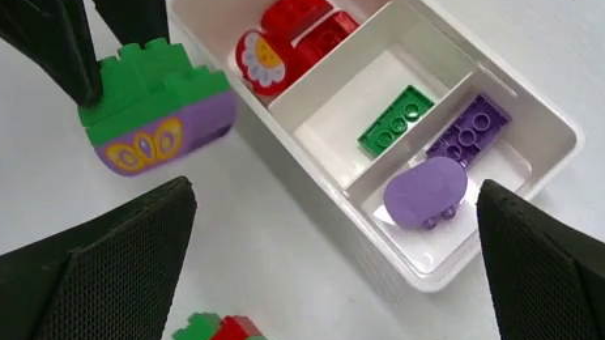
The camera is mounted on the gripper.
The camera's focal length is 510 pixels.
Q1. If I push the lego near (x=412, y=103) from its right side, will it move away from the centre or toward the centre of the photo?
Options: toward the centre | away from the centre
A1. toward the centre

Q2. If this photo were printed and then turned round through a full circle, which side would the lego near (x=412, y=103) be on, left or right?
Options: left | right
A2. right

